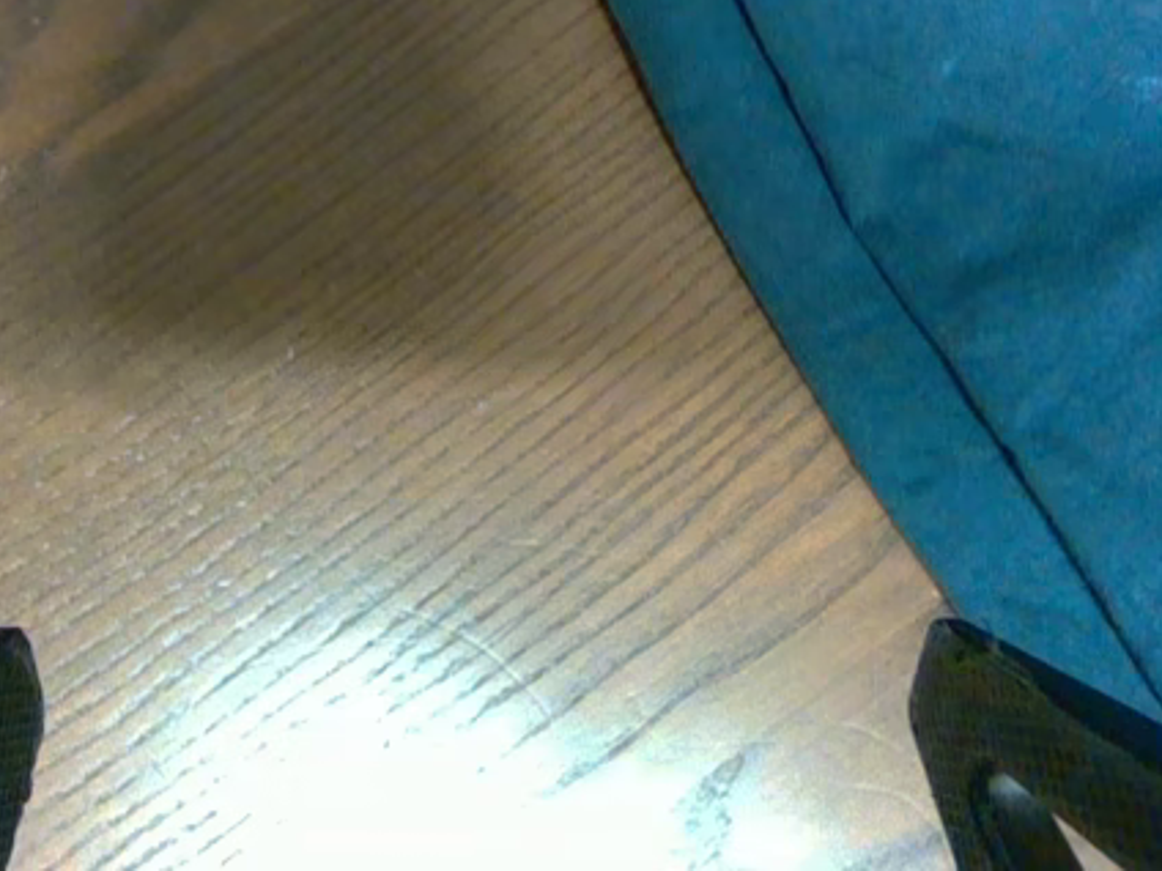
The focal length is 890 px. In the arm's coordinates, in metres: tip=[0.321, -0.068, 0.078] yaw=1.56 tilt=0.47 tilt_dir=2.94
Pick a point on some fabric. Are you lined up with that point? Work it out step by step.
Fabric: pixel (1004, 80)
Going straight down, the gripper lands at: (428, 559)
Gap right in the image ≈ 0.116 m
Gap up in the image ≈ 0.099 m
Image right, in the arm's axes = (cos(yaw), sin(yaw)) = (cos(1.56), sin(1.56)) = (0.011, 1.000)
Image up, in the arm's axes = (-sin(yaw), cos(yaw)) = (-1.000, 0.011)
Move = gap right · image right + gap up · image up = 0.116 · (0.011, 1.000) + 0.099 · (-1.000, 0.011) = (-0.098, 0.117) m
New position = tip + move = (0.321, -0.068) + (-0.098, 0.117) = (0.223, 0.049) m
Distance to move = √((-0.098)² + 0.117²) = 0.153 m
Lined up (within 0.02 m)? 0.153 ≥ 0.02, so no
